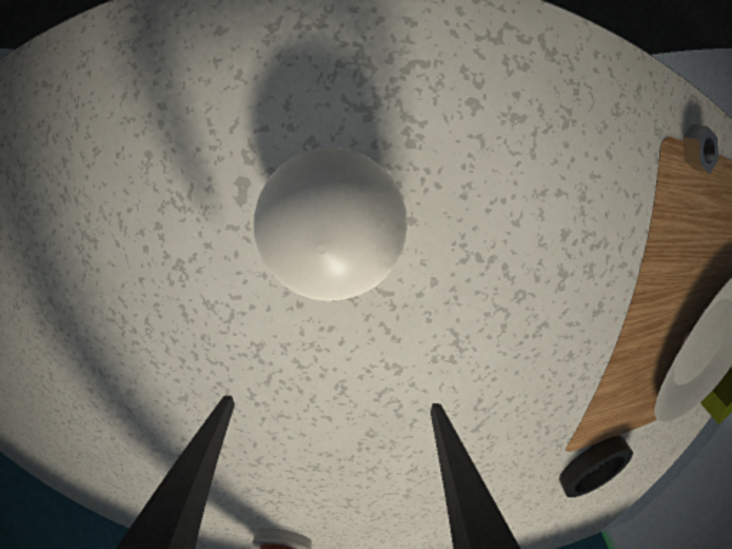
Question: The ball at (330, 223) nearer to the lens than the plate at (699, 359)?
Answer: yep

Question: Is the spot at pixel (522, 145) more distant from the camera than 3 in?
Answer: yep

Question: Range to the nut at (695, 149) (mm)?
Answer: 134

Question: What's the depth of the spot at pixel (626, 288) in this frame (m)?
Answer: 0.194

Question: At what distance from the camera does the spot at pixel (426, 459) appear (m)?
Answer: 0.265

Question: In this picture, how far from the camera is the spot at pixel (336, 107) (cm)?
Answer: 14.9

